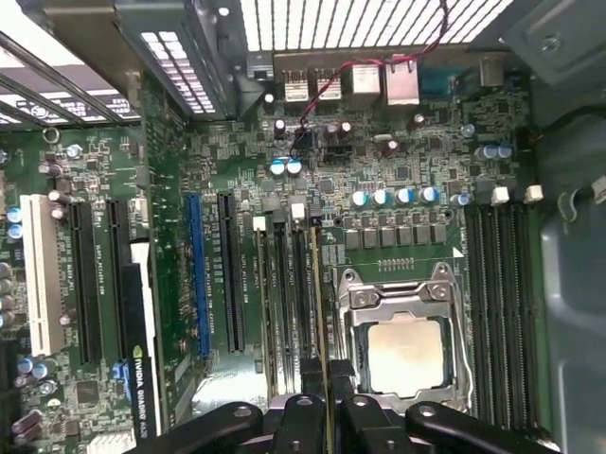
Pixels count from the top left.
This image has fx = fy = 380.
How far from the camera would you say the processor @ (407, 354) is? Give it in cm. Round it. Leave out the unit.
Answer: 22
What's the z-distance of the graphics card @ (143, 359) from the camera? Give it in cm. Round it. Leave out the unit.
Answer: 15
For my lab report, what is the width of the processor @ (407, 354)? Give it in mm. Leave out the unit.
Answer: 44
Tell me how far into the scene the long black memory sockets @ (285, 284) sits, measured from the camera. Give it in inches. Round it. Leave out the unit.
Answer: 9
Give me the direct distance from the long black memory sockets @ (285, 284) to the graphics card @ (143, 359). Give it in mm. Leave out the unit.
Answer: 91
